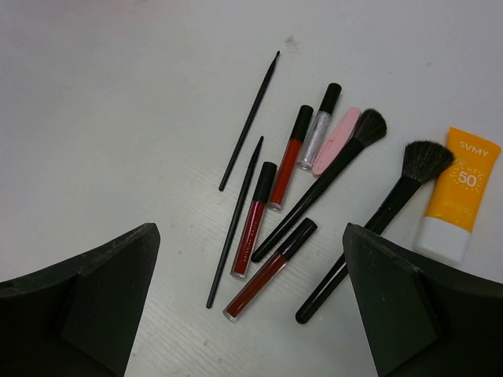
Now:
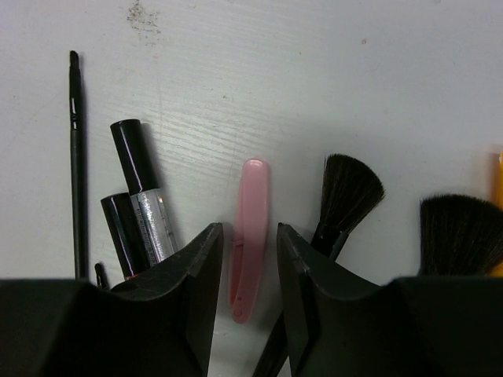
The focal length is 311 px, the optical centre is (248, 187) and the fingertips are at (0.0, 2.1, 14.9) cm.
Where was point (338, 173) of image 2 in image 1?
[367, 116]
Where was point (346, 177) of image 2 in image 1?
[371, 117]
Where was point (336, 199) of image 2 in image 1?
[364, 127]
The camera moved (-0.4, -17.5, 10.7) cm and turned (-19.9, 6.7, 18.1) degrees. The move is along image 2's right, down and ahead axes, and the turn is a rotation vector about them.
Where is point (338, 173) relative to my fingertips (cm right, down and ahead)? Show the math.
Match in image 1: (367, 116)
Lens distortion: small
With the camera's turn undone = (367, 116) rotated by (19.9, -6.7, -18.1) degrees = (294, -41)
Disparity in y = -41 - 173 = -214 px
Pixels from centre = -41 - 187 = -228 px
Depth = (focal length · move down - pixels from centre · move ahead) / disparity = (311 · (-17.5) - (-228) · 10.7) / (-214) = (-5442.5 - (-2439.6)) / (-214) = -3002.9 / (-214) = 14.0 cm
Right of the camera = (x - centre x) · depth / focal length = (338 - 248) · 14.0 / 311 = 4.1 cm
Down from the camera = (y - centre y) · depth / focal length = (173 - 187) · 14.0 / 311 = -0.6 cm
Offset = (right, down, depth) - fingertips = (4.1, -0.6, 14.0) - (0.0, 2.1, 14.9) = (4.1, -2.7, -0.9) cm
Between the fingers? no
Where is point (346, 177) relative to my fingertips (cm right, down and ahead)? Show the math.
Match in image 1: (371, 117)
Lens distortion: small
With the camera's turn undone = (371, 117) rotated by (19.9, -6.7, -18.1) degrees = (299, -41)
Disparity in y = -41 - 177 = -218 px
Pixels from centre = -41 - 187 = -228 px
Depth = (focal length · move down - pixels from centre · move ahead) / disparity = (311 · (-17.5) - (-228) · 10.7) / (-218) = (-5442.5 - (-2439.6)) / (-218) = -3002.9 / (-218) = 13.8 cm
Right of the camera = (x - centre x) · depth / focal length = (346 - 248) · 13.8 / 311 = 4.3 cm
Down from the camera = (y - centre y) · depth / focal length = (177 - 187) · 13.8 / 311 = -0.4 cm
Offset = (right, down, depth) - fingertips = (4.3, -0.4, 13.8) - (0.0, 2.1, 14.9) = (4.3, -2.5, -1.1) cm
Between the fingers? no
